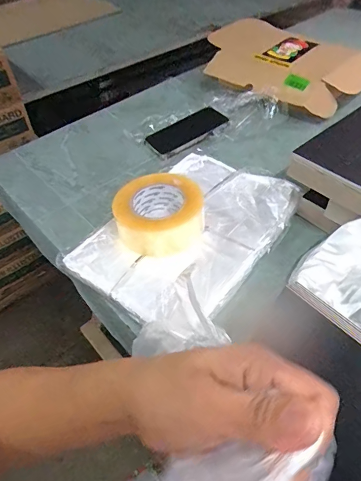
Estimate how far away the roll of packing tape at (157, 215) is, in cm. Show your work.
Edge pixels: (112, 215), (203, 215)
True size across the view ≈ 13.6 cm
Size in the image = 203 - 112 = 91 px
Focal length ≈ 380 px
Depth = focal length · true size / size in the image = 380 · 13.6 / 91 = 56.8 cm
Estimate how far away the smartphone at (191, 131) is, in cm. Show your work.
Edge pixels: (153, 150), (223, 114)
True size across the view ≈ 15.6 cm
Size in the image = √((223 - 153)² + (150 - 114)²) = 79 px
Depth = focal length · true size / size in the image = 380 · 15.6 / 79 = 75.0 cm
